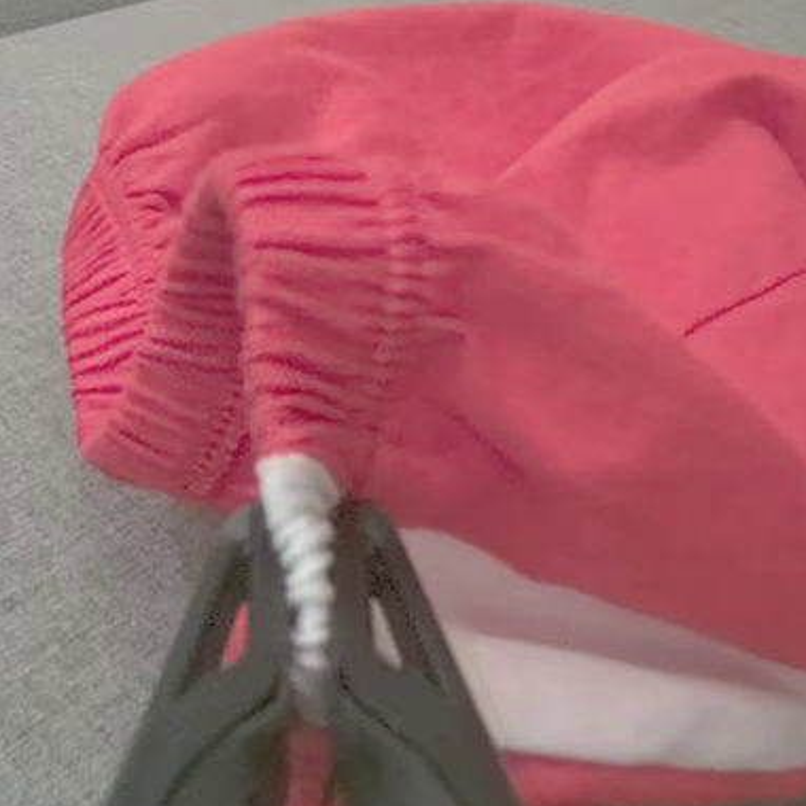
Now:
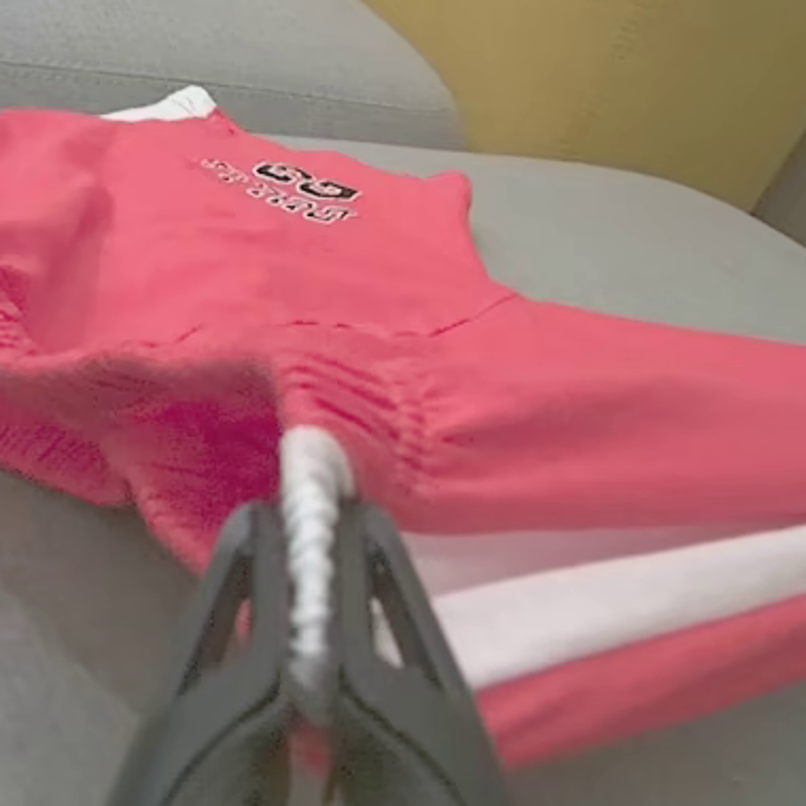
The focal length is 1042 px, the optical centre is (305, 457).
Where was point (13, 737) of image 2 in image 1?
out of view
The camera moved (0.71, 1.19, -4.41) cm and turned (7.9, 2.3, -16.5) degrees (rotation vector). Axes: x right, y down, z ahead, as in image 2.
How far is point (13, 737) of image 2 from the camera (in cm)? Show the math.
Match in image 1: out of view, so can't triangulate
Depth by eye ≈ 17.7 cm
